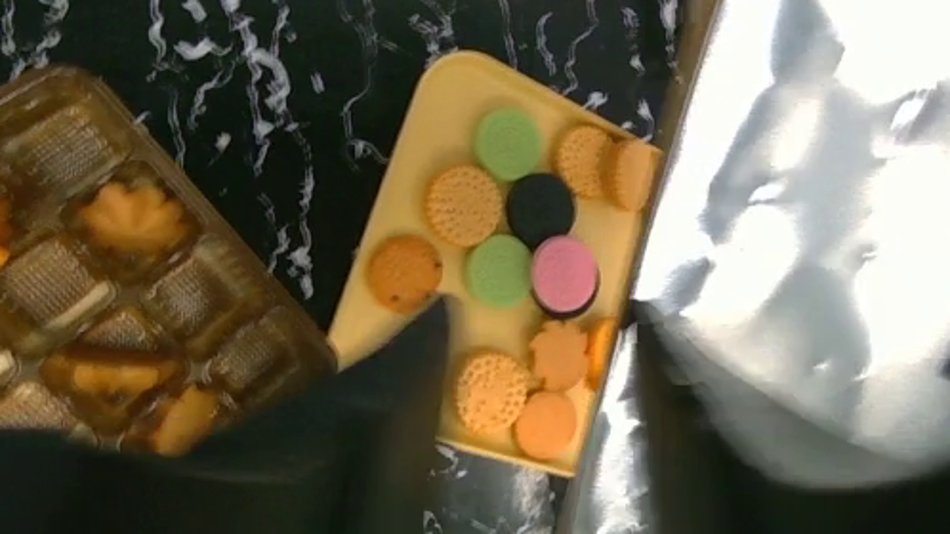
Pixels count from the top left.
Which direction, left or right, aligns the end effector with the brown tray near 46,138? Left
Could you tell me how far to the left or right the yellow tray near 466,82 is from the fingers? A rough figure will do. Left by 2 in
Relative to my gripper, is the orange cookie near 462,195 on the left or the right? Left
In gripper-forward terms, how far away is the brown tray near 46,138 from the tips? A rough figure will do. 6 in
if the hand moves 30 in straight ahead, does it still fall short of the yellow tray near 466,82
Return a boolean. False
